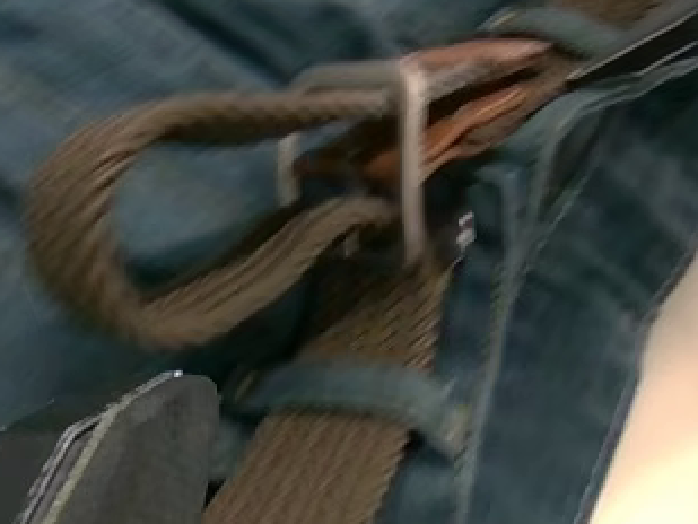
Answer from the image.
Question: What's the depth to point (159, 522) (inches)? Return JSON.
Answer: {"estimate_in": 3.2}

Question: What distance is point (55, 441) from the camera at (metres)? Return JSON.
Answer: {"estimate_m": 0.073}

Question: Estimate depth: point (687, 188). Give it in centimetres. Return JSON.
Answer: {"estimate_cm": 25.5}

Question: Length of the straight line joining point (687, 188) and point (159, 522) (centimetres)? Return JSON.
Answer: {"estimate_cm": 21.3}

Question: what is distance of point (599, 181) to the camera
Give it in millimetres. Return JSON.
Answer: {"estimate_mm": 241}

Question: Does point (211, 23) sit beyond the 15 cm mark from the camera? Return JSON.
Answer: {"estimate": true}

